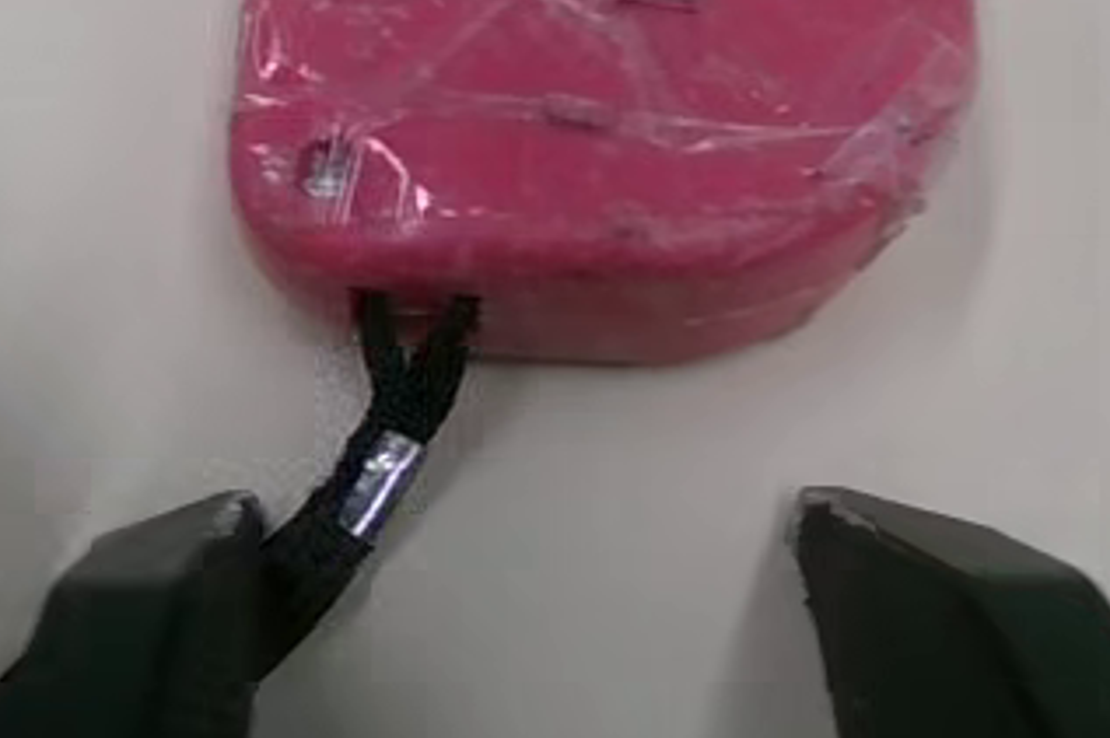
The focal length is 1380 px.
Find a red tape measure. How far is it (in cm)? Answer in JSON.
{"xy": [604, 22], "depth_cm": 10.4}
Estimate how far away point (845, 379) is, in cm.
11.0
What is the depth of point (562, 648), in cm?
10.1
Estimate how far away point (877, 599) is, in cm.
9.7
